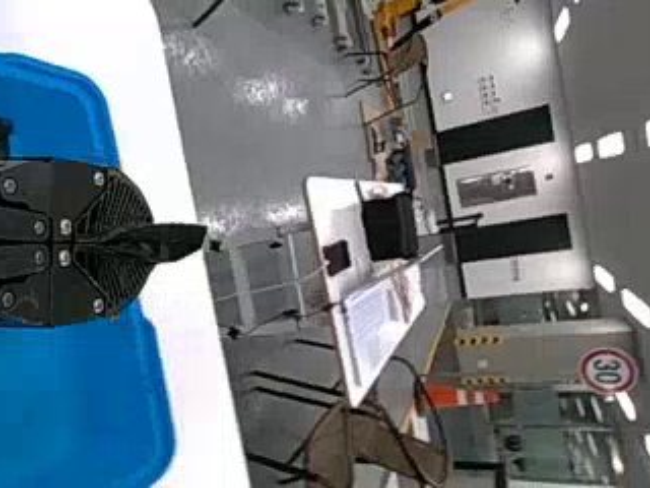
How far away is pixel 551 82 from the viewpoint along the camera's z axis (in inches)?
319.73

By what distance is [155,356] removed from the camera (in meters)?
0.35

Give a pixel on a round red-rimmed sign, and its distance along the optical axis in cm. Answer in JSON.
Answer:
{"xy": [608, 371], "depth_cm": 441.0}

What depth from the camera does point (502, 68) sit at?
8257mm

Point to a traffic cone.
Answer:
(458, 395)

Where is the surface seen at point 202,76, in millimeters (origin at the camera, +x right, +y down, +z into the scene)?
(-585, -797, 2040)

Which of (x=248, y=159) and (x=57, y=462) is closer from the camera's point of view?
(x=57, y=462)

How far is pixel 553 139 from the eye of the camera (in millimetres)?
8261

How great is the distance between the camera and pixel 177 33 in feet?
6.31

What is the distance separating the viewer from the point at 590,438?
9.12 metres

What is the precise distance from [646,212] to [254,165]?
5.01 m

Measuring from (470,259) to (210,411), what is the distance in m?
9.00

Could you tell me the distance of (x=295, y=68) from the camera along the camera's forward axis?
309.5 centimetres

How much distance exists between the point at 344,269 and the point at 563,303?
879.6 cm

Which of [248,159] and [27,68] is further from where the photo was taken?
[248,159]

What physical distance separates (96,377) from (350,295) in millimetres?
853

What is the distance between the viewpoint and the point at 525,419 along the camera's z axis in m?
9.37

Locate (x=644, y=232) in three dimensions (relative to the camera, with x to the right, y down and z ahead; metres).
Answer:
(3.768, -0.134, 5.468)
